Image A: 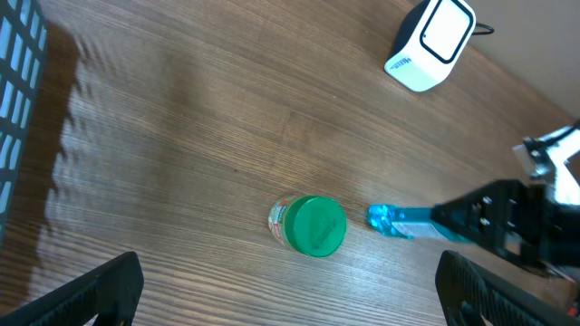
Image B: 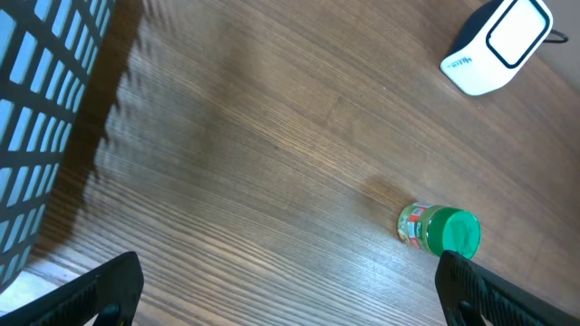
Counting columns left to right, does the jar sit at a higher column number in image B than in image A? Yes.
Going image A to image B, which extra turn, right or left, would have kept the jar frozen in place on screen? Right.
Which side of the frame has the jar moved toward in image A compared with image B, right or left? Left.
